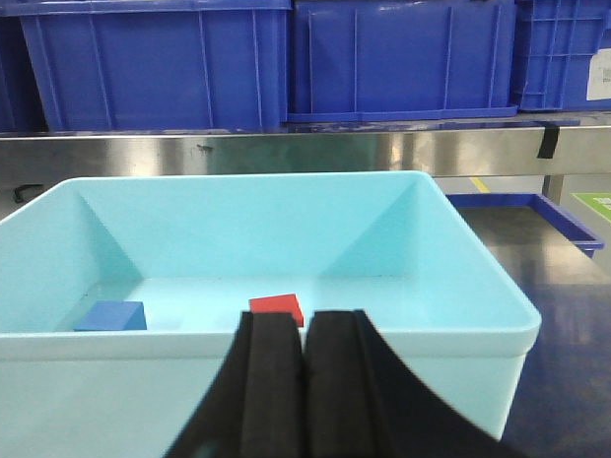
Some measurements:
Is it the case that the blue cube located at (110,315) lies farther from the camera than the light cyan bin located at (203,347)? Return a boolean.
True

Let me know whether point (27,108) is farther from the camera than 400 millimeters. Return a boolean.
True

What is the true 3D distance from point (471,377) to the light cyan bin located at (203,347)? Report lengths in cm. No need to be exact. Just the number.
11

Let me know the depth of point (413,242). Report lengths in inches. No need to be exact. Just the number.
16

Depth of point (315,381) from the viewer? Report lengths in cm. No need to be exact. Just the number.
9

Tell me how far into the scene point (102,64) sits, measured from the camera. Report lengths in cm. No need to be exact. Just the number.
60

